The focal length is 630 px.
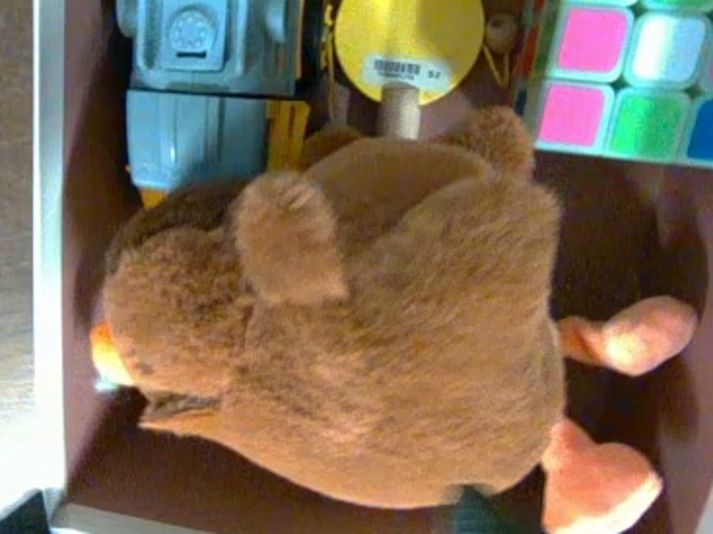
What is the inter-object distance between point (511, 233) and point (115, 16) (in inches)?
5.30

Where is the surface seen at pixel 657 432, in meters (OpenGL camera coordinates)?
(0.096, -0.054, -0.218)

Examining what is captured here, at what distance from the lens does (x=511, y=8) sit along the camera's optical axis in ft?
0.761

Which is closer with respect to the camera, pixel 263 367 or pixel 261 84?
pixel 263 367

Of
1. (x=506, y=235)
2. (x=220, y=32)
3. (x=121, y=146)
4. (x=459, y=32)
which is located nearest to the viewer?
(x=506, y=235)

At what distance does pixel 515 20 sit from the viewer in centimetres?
23.3

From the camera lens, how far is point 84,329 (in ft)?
0.608

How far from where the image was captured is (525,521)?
0.082 m

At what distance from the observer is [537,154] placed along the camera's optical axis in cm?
24.2

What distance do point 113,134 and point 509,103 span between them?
135 millimetres

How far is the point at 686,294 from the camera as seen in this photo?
0.706ft

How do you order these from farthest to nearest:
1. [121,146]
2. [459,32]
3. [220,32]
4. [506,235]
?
1. [459,32]
2. [121,146]
3. [220,32]
4. [506,235]

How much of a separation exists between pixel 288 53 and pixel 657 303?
132mm

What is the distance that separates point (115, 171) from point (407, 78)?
0.105 m

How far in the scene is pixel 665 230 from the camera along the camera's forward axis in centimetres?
23.6

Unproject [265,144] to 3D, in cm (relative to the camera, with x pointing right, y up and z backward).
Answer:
(-2.7, 3.5, -18.0)

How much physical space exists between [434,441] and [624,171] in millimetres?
156

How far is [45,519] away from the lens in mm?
84

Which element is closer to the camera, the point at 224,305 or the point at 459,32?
the point at 224,305

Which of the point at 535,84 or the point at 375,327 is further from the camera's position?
the point at 535,84

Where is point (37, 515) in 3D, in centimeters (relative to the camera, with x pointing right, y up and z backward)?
(-4.4, -3.4, -8.0)

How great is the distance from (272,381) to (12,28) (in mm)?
208

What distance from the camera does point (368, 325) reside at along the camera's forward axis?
0.115m
